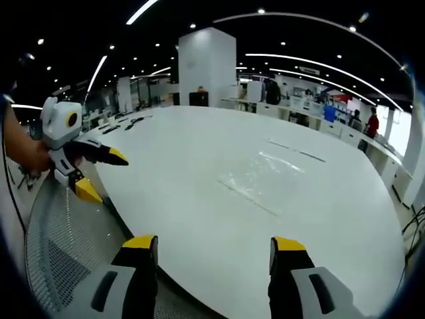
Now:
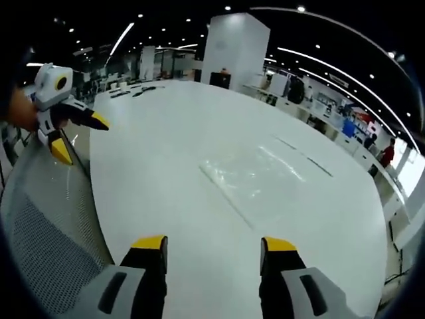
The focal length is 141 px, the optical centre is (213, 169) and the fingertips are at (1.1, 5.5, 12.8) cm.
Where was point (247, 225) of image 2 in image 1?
[273, 216]
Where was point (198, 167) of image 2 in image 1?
[216, 181]
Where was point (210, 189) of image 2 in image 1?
[233, 196]
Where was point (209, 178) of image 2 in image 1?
[228, 187]
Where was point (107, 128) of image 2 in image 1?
[127, 163]
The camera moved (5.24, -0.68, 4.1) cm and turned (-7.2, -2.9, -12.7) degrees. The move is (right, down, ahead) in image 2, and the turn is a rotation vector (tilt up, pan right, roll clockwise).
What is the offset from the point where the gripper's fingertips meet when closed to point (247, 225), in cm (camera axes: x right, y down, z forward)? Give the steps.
Same point in image 1: (273, 216)
Lens distortion: too large to triangulate
Depth ≈ 20.5 cm
Right of the camera ≈ 5.4 cm
Down from the camera ≈ 8.8 cm
Offset = (right, down, depth) − fingertips = (5.4, 8.8, 20.5) − (1.1, 5.5, 12.8) = (4.3, 3.3, 7.7) cm
Between the fingers? no
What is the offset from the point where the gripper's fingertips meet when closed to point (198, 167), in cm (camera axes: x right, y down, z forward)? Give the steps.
Same point in image 1: (216, 181)
Lens distortion: small
Corrected for the turn = (216, 181) rotated by (7.2, 2.9, 12.7) degrees = (222, 165)
Disparity in x = 222 − 198 = 24 px
Pixels from centre = 222 − 213 = 9 px
Depth = (focal length × move right − pixels from centre × move ahead) / disparity = (141 × 5.24 − 9 × 4.1) / 24 = (738.84 − 36.9) / 24 = 701.94 / 24 = 29.2 cm
Right of the camera = (x − centre x) × depth / focal length = (198 − 213) × 29.2 / 141 = -3.1 cm
Down from the camera = (y − centre y) × depth / focal length = (167 − 169) × 29.2 / 141 = -0.4 cm
Offset = (right, down, depth) − fingertips = (-3.1, -0.4, 29.2) − (1.1, 5.5, 12.8) = (-4.2, -5.9, 16.4) cm
Between the fingers? no
